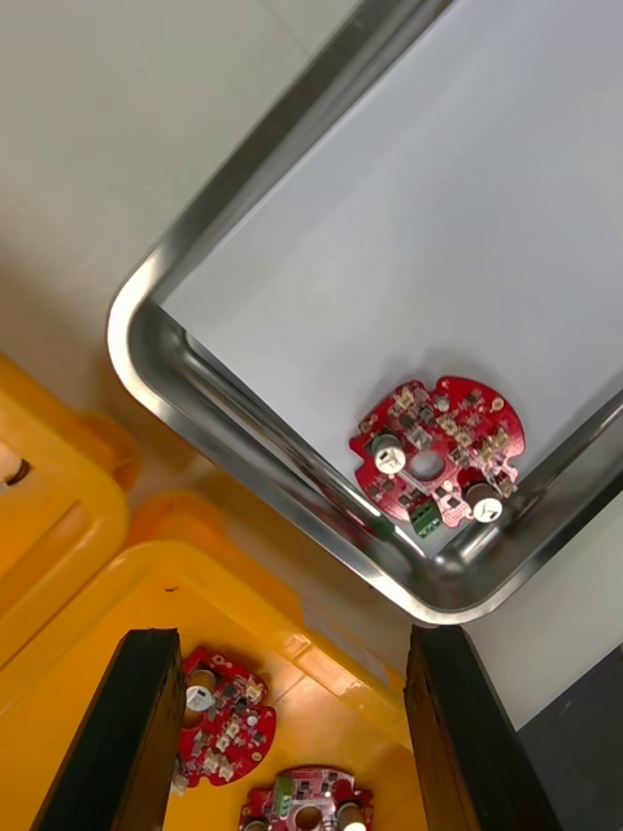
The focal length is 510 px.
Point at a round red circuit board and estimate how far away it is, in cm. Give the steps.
Position in the image: (439, 449)
Edge pixels: (355, 473), (523, 434)
Size in the image = sqrt((523 - 355)**2 + (473 - 434)**2) = 172 px
True size ~ 9.2 cm
Depth = focal length * true size / size in the image = 510 * 9.2 / 172 = 27.3 cm
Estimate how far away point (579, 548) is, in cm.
31.8
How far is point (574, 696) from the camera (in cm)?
34.9
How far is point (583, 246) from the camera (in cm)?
26.3
